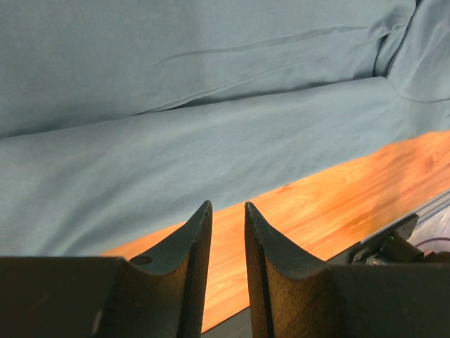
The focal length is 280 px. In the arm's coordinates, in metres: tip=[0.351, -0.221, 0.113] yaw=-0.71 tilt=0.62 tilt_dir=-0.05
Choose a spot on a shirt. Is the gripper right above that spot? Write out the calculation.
Shirt: at (176, 141)
Going straight down, the gripper lands at: (170, 145)
Error right in the picture ≈ 0.006 m
Error up in the picture ≈ 0.002 m
Picture right, in the arm's axes = (cos(yaw), sin(yaw)) = (cos(-0.71), sin(-0.71)) = (0.758, -0.652)
Picture up, in the arm's axes = (-sin(yaw), cos(yaw)) = (0.652, 0.758)
Move = error right · picture right + error up · picture up = 0.006 · (0.758, -0.652) + 0.002 · (0.652, 0.758) = (0.006, -0.002) m
Target = tip + move = (0.351, -0.221) + (0.006, -0.002) = (0.357, -0.223) m
Distance to move = √(0.006² + (-0.002)²) = 0.006 m
Lined up (within 0.02 m)? 0.006 < 0.02, so yes
